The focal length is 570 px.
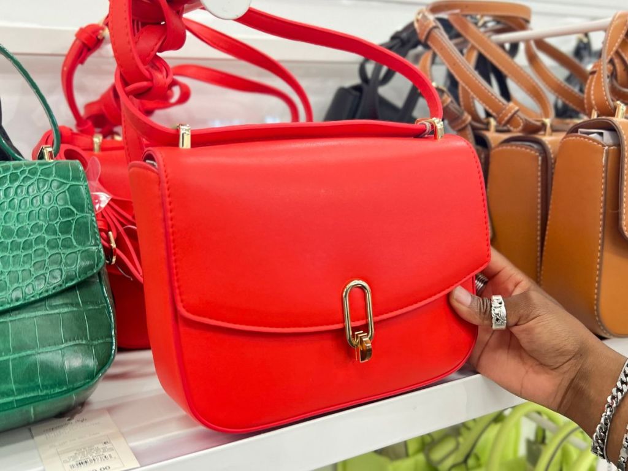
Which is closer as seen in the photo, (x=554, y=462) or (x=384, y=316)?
(x=384, y=316)

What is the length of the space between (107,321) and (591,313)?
489 mm

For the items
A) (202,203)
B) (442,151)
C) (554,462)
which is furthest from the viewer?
(554,462)

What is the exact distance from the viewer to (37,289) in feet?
1.32

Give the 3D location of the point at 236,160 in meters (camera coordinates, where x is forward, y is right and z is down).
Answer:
(0.40, -0.05, -0.05)

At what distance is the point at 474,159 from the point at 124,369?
0.38 meters

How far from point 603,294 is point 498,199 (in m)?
0.17

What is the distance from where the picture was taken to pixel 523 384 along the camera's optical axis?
532 mm

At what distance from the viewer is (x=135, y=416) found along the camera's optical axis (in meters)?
0.45

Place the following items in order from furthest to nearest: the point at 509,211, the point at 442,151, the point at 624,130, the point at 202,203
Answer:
the point at 509,211 → the point at 624,130 → the point at 442,151 → the point at 202,203

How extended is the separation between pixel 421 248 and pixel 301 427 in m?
0.17

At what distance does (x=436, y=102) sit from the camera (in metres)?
0.52

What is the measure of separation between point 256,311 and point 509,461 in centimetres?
67

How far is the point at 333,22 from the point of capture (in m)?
0.87

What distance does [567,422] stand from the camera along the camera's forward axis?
0.79 m

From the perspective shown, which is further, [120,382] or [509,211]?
[509,211]

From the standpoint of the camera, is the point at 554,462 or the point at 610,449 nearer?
the point at 610,449

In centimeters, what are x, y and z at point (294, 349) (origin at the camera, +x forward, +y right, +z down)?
(42, -1, 9)

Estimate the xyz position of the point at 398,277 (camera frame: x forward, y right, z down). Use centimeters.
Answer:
(46, 7, 3)

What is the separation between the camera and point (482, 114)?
1067mm

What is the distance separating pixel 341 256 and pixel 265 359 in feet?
0.31

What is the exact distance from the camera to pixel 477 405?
1.72ft

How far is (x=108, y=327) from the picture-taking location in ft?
1.42
